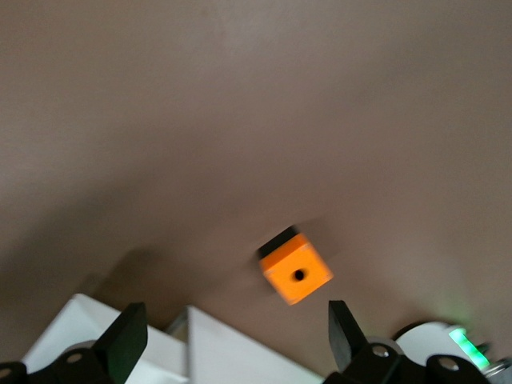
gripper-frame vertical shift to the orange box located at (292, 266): down by 7.4 cm
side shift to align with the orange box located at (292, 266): right by 6.2 cm
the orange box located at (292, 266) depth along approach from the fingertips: 26.5 cm
